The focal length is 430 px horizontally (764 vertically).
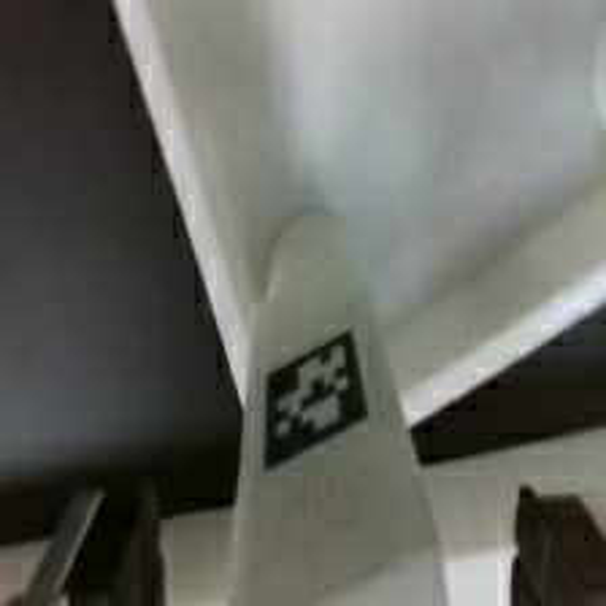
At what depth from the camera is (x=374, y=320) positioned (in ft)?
0.313

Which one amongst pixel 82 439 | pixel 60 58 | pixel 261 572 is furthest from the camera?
pixel 82 439

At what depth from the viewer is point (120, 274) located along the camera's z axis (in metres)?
0.147

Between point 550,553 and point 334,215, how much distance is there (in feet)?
0.290

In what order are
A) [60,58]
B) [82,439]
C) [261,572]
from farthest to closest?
[82,439] → [60,58] → [261,572]

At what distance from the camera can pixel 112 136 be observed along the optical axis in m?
0.137

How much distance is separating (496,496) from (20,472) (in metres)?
0.177

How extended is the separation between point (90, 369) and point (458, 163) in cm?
13.5

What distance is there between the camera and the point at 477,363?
129 millimetres

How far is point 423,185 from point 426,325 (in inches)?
1.07

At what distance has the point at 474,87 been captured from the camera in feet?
0.454

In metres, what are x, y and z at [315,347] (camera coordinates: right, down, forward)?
(0.002, 0.006, 0.097)

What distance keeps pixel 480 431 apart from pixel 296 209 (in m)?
0.089

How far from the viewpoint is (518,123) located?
14.2cm

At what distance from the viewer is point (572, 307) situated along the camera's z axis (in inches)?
5.09

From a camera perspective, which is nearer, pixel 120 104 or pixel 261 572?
pixel 261 572

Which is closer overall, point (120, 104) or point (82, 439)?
point (120, 104)

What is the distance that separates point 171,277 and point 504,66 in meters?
0.117

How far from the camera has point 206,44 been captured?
0.131 m

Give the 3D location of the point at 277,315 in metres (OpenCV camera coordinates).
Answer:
(-0.008, 0.003, 0.113)

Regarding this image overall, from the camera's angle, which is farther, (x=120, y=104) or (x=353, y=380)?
(x=120, y=104)

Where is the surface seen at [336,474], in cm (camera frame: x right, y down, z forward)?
(0.5, 1.7, 7.3)

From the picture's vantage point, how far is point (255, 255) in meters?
0.146
